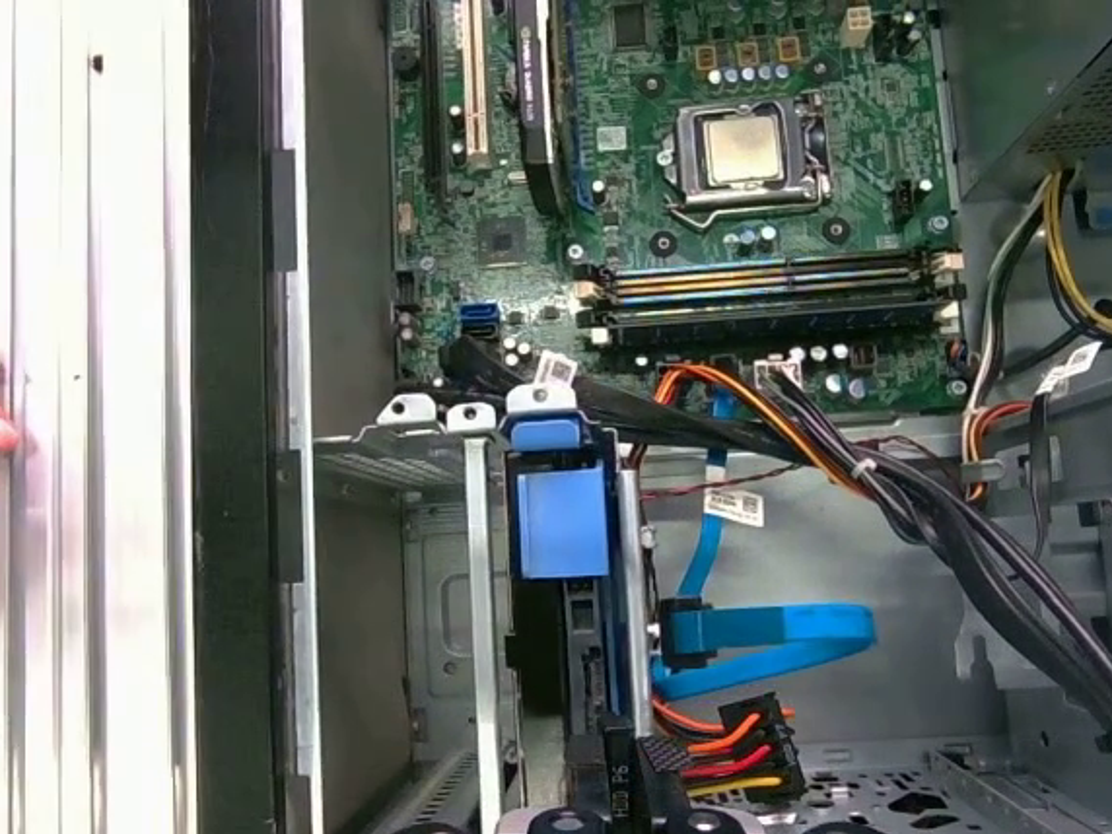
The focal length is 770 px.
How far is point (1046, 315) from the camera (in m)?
0.33
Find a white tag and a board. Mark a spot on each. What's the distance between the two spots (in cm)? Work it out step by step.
White tag: at (739, 506), depth ≈ 28.9 cm
Board: at (471, 243), depth ≈ 34.6 cm
Gap across the image ≈ 15.8 cm
Depth gap = 34.6 − 28.9 = 5.7 cm
Straight-line distance = √(gap across the image² + depth gap²) = √(15.8² + 5.7²) = 16.8 cm
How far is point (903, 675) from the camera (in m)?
0.33
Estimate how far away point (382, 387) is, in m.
0.31
